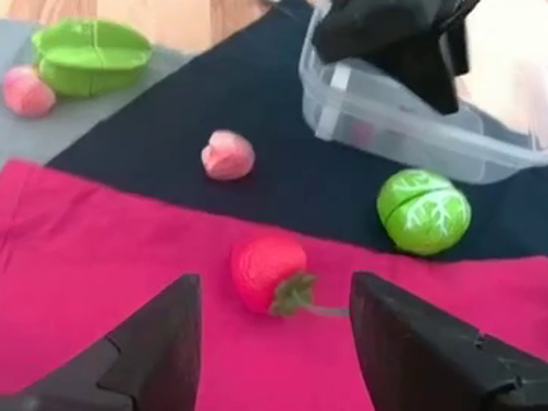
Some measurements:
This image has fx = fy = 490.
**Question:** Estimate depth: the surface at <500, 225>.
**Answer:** The camera is 33.3 cm from the surface at <500, 225>.

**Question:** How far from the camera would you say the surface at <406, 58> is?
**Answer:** Roughly 28.9 cm from the viewpoint.

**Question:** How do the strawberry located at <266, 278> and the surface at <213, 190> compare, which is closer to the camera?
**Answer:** That would be the strawberry located at <266, 278>.

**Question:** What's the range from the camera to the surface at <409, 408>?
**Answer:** Approximately 8.1 cm.

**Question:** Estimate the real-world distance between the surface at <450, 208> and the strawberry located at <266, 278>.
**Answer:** Just about 11.6 cm.

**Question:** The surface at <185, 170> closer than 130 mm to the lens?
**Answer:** No.

